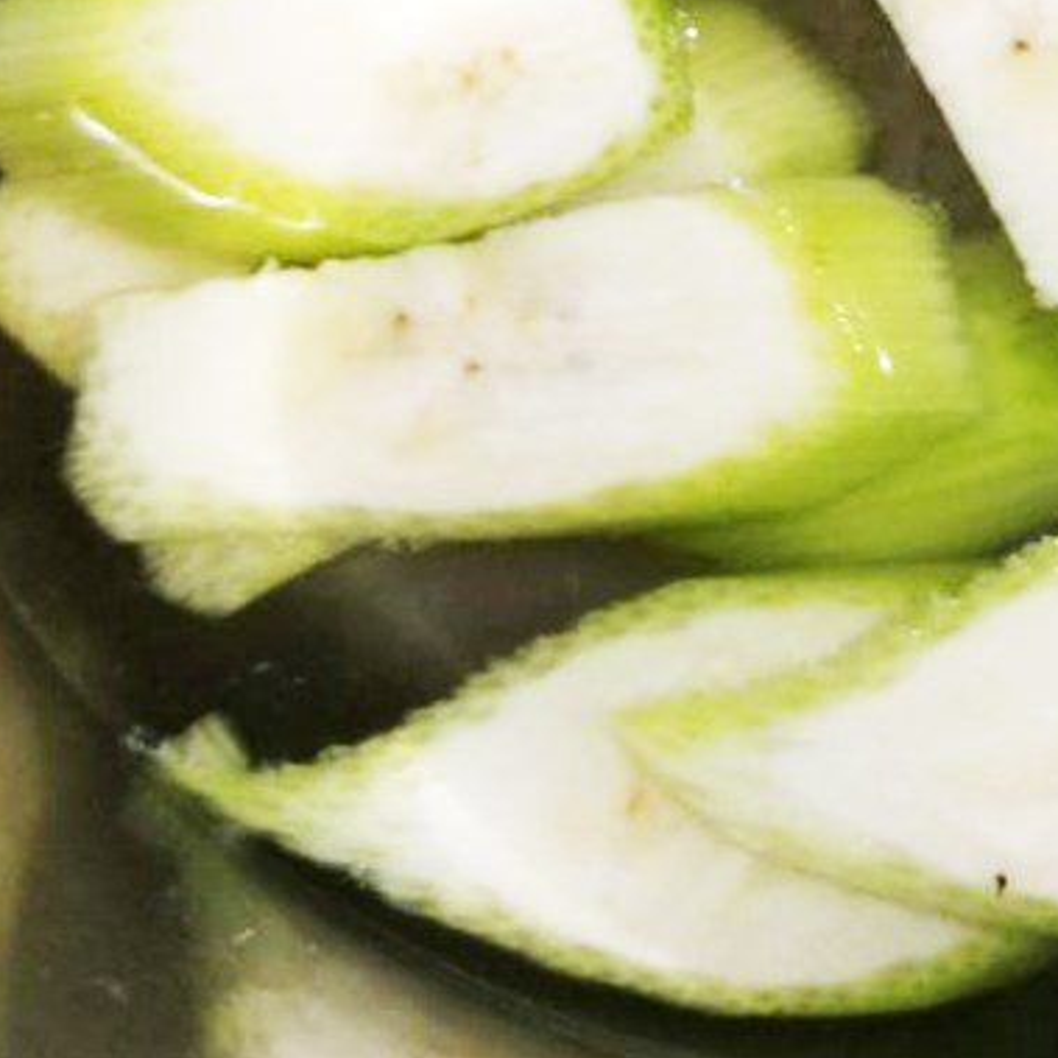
Q: I'm wondering how far the spot at <844, 37> is from the white banana flesh at <531, 372>. I need it in mm. Answer in a sentence.
A: The estimated distance from the spot at <844, 37> to the white banana flesh at <531, 372> is 43 mm.
Q: Guess how far the white banana flesh at <531, 372> is from the lens. I need it in mm. Answer in a sentence.
A: Looking through the camera, the white banana flesh at <531, 372> is about 298 mm away.
Q: Guess how far the spot at <972, 478> is from the lens. I need it in mm. Answer in a sentence.
A: In this image, the depth of the spot at <972, 478> is roughly 305 mm.
Q: distance camera the spot at <397, 185>
I need it in mm. Answer in a sentence.
A: Measured from the camera, the spot at <397, 185> is 302 mm away.
